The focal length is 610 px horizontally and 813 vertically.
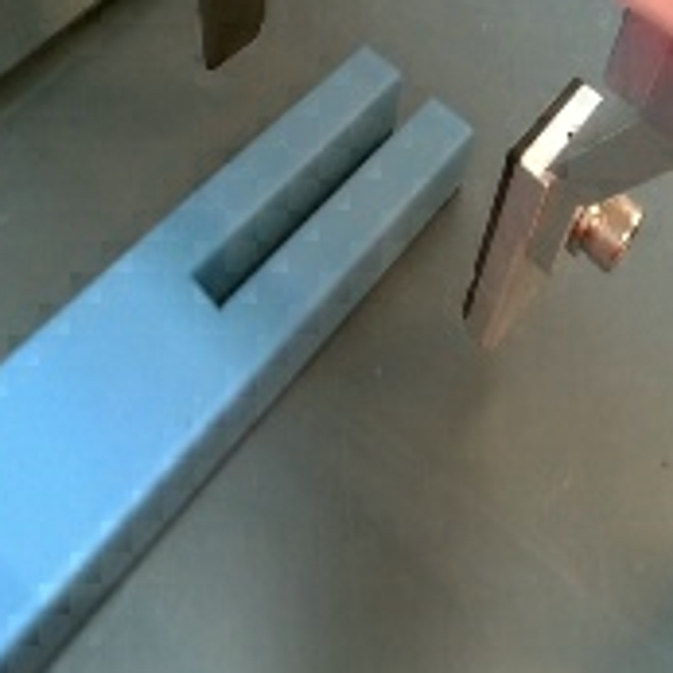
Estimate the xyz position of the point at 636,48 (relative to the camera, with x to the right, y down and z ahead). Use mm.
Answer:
(44, -32, 88)

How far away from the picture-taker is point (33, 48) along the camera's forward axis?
0.176 metres

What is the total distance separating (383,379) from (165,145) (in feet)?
0.272

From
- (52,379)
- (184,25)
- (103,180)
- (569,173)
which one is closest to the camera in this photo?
(569,173)

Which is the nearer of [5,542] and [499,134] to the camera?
[5,542]

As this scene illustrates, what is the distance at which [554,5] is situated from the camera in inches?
8.24

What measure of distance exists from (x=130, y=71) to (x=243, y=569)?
125 mm

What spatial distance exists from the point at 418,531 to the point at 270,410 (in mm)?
37

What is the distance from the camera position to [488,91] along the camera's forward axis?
18.8cm

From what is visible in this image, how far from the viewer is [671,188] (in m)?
0.173

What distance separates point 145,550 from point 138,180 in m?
0.080

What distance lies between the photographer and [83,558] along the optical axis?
108mm

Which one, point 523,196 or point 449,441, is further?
point 449,441

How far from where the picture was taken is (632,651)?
4.73 inches

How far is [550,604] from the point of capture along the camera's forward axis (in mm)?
123

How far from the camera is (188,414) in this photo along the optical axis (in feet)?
0.392

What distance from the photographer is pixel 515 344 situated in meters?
0.149

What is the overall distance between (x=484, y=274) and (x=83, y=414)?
0.082m

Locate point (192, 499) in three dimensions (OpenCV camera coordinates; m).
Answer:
(-0.030, 0.026, 0.128)

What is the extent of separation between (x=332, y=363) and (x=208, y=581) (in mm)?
46

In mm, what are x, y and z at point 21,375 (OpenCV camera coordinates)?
(-64, 6, 121)

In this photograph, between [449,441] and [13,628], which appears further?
[449,441]

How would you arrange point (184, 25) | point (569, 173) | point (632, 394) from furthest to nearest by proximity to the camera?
point (184, 25)
point (632, 394)
point (569, 173)
